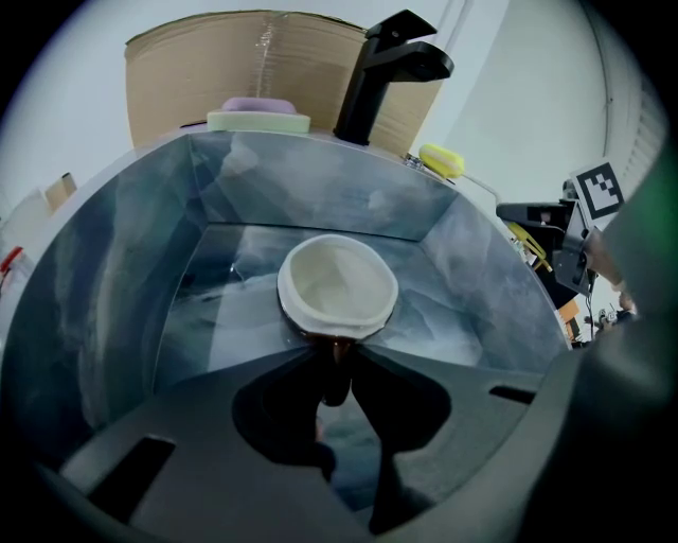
In terms of depth, which comes first from the camera: the cup seen at (337,281) or pixel (340,323)? Pixel (340,323)
In terms of depth, which comes first from the camera: pixel (417,234) or pixel (271,298)? Pixel (271,298)
In terms of depth, which comes first from the camera: pixel (216,304) or pixel (302,233)? Pixel (216,304)
In terms of depth, which comes first from the camera: pixel (430,262) or pixel (242,290)? Pixel (242,290)
I'd like to know the distance between the cup seen at (337,281) and pixel (430,262). 0.230 meters
How far does pixel (216,304) sit from pixel (302,233)? 0.155 meters
